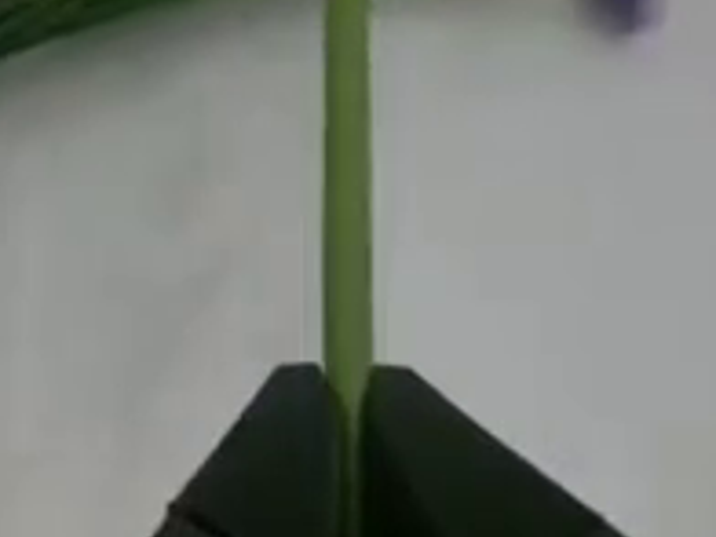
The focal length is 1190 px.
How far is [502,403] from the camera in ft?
0.979

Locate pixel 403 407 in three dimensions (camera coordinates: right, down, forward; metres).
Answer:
(0.003, 0.011, 0.096)

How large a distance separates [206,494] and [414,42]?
0.892ft

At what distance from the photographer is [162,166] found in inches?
11.78

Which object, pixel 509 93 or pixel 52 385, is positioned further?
pixel 509 93

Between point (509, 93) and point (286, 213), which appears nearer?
point (286, 213)

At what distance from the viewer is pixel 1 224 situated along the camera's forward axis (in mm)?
281

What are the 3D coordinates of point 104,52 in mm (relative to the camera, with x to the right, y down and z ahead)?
(-68, -58, 308)

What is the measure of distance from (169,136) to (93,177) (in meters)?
0.023

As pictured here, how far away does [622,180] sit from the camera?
1.100 feet

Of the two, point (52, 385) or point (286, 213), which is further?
point (286, 213)

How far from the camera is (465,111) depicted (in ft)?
1.086

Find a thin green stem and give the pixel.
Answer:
(348,60)

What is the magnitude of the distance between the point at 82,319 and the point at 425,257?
9.0 cm

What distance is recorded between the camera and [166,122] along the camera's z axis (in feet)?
1.000

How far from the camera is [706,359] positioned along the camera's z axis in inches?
12.55

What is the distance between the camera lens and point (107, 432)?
26.8 cm

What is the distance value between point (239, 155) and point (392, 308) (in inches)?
2.21
